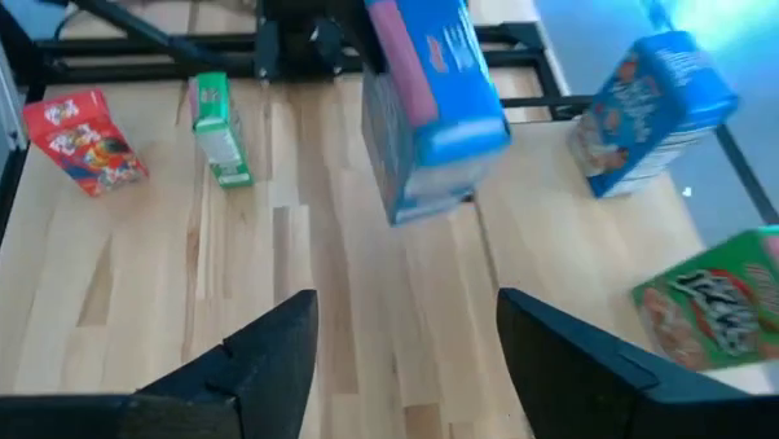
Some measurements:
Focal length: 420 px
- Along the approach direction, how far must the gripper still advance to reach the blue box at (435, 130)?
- 2.1 inches
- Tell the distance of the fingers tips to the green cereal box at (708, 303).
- 10.9 inches
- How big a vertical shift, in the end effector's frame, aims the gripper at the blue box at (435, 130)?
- 1.5 inches up
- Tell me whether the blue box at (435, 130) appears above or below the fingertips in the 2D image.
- above
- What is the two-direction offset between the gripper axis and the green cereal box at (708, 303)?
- 8.5 inches right; 3.4 inches down
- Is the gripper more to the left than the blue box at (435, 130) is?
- yes
